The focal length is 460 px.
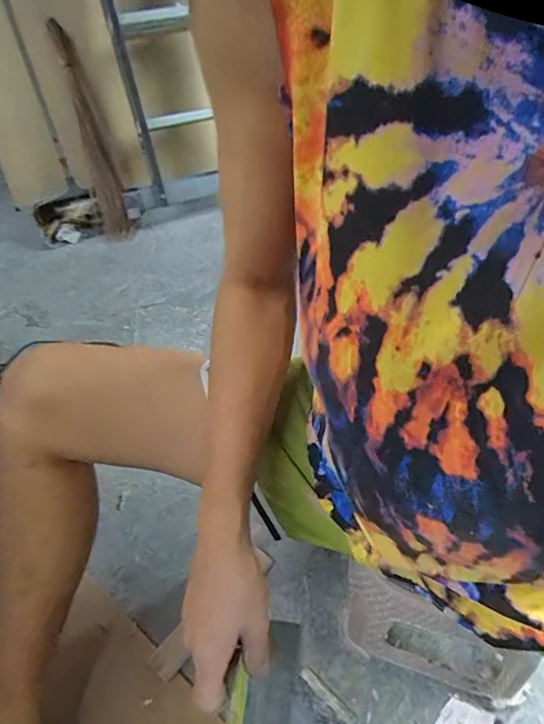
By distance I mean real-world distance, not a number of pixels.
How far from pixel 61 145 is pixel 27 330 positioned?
0.661 metres

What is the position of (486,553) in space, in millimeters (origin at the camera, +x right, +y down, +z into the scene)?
(132, 118, 284)

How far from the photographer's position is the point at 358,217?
0.718 ft

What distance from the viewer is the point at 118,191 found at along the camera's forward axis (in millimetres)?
1560

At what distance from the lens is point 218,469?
0.380m

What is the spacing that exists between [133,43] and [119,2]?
0.323 ft

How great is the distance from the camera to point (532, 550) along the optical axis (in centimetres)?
25.4

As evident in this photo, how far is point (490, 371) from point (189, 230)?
1444mm

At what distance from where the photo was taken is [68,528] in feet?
1.552

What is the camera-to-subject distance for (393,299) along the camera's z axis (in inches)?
8.79

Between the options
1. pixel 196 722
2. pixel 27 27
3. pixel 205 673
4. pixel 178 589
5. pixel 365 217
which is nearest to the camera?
pixel 365 217

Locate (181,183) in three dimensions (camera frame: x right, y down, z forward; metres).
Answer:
(-0.315, -0.621, 1.607)

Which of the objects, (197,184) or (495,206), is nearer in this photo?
(495,206)

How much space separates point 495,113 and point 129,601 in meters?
0.714

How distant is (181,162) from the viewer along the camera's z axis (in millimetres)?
1608

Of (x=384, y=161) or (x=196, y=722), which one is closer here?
(x=384, y=161)

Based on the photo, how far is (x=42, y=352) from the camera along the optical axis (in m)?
0.455

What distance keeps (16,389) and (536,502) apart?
16.74 inches

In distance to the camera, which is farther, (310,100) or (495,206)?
(310,100)

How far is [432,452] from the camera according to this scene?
25.3 cm

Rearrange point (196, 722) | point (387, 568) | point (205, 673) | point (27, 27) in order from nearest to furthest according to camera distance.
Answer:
point (205, 673) → point (387, 568) → point (196, 722) → point (27, 27)

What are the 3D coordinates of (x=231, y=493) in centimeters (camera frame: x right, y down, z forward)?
(-3.2, 10.5, 36.9)

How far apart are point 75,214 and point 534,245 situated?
1.696 metres
